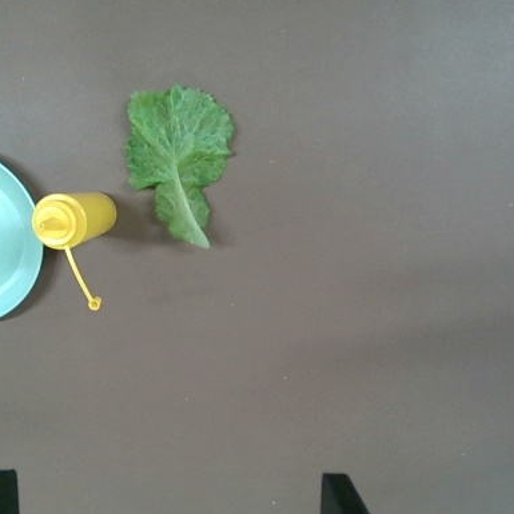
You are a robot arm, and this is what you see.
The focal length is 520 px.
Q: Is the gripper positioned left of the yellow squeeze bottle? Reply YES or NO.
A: NO
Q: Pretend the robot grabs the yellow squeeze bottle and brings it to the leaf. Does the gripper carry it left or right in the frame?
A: right
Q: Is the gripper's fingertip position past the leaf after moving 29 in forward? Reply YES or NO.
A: YES
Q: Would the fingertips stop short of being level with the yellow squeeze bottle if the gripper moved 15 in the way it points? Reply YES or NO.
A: NO
